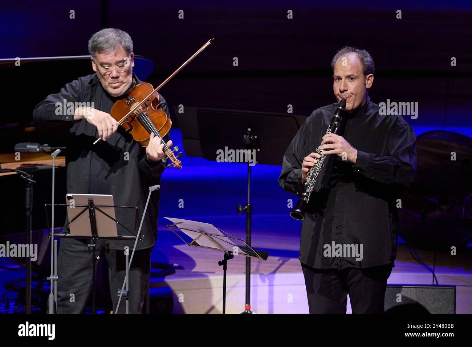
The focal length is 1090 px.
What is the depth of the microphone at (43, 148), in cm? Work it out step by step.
Edge pixels: (14, 147), (65, 148)
True span parallel to the image plane ≈ 24.2 cm
Apparent span = sqrt((65 - 14)^2 + (148 - 147)^2) = 51 px
Depth = focal length * true span / apparent span = 1090 * 24.2 / 51 = 517.2 cm
